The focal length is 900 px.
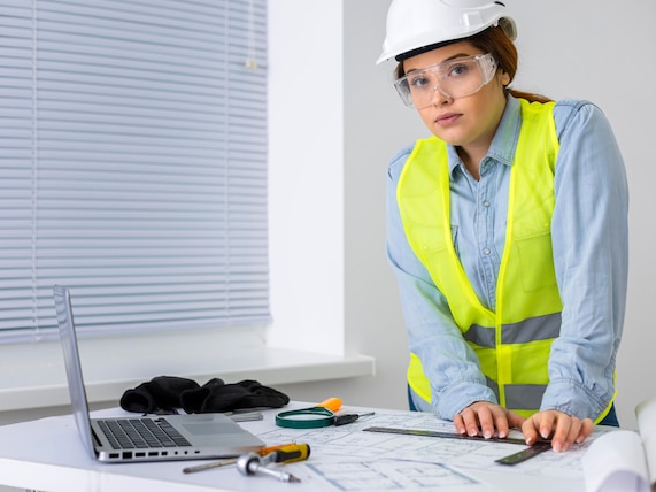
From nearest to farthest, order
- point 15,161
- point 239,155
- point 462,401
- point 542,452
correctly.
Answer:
point 542,452, point 462,401, point 15,161, point 239,155

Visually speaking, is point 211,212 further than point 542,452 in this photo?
Yes

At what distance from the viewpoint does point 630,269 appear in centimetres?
383

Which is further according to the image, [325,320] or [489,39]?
[325,320]

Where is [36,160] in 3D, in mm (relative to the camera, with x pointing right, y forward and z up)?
(-870, 2689, 255)

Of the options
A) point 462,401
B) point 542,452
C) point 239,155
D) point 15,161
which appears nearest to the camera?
point 542,452

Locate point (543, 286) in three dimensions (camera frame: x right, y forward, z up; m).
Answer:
(0.45, 1.87, -0.08)

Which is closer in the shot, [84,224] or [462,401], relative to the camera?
[462,401]

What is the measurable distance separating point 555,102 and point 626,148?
209cm

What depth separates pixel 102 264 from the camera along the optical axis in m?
2.82

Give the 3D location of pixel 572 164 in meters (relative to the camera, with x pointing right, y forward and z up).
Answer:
(0.47, 1.74, 0.16)

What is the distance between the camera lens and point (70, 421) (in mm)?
1748

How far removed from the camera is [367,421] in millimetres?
1700

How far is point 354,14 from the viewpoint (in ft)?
9.82

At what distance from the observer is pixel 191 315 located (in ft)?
9.96

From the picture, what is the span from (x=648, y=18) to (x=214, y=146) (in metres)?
2.08

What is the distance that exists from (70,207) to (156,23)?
687 millimetres

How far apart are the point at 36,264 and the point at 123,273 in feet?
0.94

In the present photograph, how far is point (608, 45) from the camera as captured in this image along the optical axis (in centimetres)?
376

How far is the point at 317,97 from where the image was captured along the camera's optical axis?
10.1 feet

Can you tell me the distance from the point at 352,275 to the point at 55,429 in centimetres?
147

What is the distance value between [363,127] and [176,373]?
1014 mm

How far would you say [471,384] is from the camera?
5.54 ft
